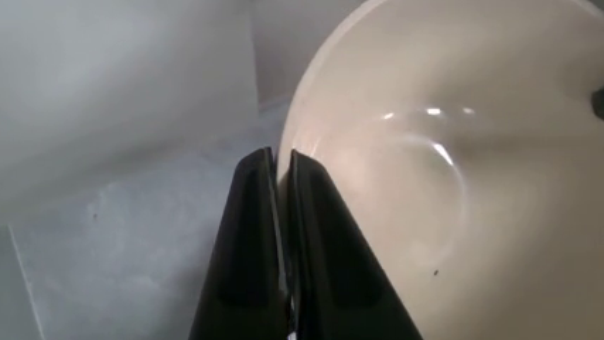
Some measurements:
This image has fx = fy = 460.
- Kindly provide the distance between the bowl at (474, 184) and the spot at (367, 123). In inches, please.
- It comes to 1.9 in.
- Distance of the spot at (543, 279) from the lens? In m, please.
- Around 0.169 m.
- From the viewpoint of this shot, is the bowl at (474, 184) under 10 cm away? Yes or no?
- No.
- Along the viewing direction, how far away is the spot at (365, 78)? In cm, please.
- 15.8 cm.
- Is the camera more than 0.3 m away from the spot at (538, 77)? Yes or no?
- No.
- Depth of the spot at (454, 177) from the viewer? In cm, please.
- Somewhere near 18.3 cm.
